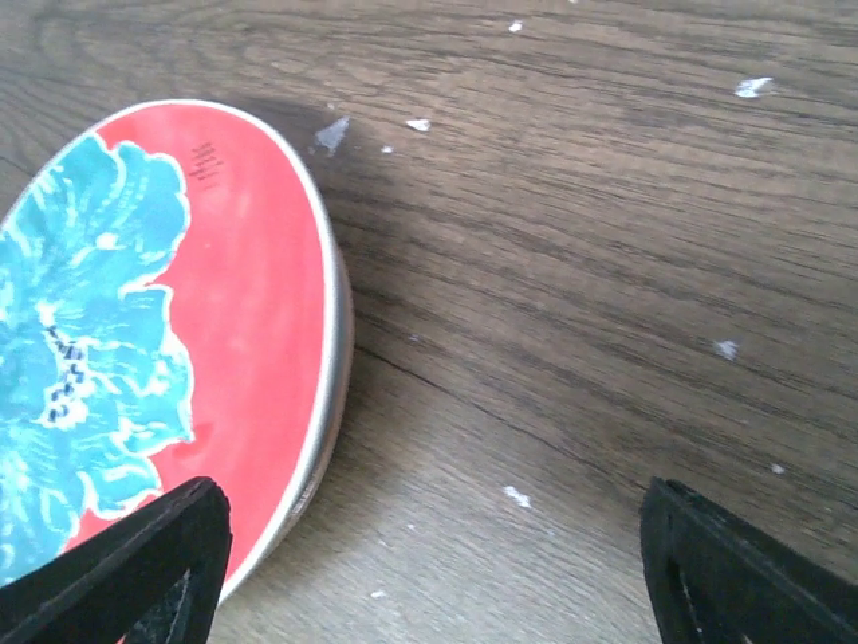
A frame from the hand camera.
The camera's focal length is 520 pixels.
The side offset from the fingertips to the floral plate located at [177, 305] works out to 4.2 inches left.
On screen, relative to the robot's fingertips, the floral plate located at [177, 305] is higher.
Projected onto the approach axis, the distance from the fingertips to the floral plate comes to 4.9 inches.
